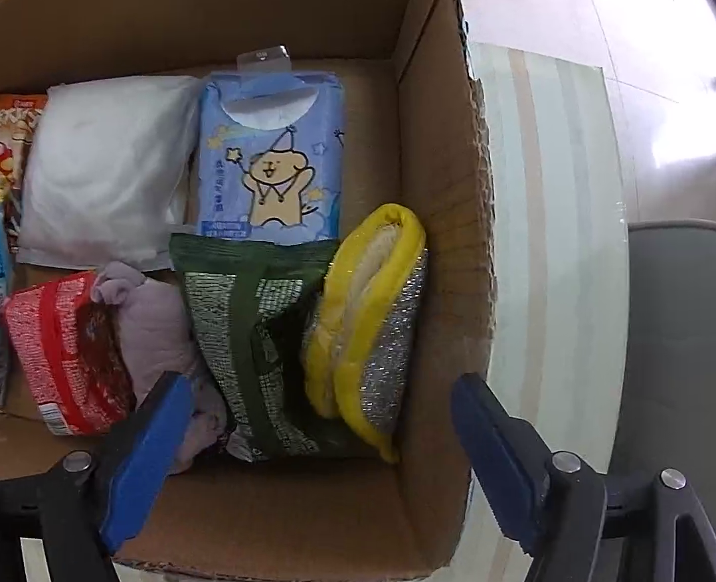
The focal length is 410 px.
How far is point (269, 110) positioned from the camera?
0.179 metres

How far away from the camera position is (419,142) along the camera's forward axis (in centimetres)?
17.5

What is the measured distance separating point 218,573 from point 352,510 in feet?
0.225

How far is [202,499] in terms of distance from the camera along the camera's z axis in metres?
0.162

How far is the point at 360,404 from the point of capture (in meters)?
0.171

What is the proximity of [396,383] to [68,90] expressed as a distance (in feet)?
0.752

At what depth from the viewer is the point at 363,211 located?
220 mm

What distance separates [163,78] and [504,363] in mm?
252

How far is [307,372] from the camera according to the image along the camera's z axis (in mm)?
172

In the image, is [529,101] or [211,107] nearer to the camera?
[211,107]

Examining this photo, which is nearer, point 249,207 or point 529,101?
point 249,207

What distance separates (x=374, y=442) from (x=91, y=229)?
0.562ft

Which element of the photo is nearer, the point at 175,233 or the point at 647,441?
the point at 175,233

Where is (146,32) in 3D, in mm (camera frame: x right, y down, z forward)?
(-109, -136, 163)

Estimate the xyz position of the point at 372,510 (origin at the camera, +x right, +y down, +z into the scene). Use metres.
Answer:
(0.008, 0.098, 0.164)

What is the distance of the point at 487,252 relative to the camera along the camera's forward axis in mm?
118

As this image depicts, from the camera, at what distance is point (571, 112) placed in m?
0.239
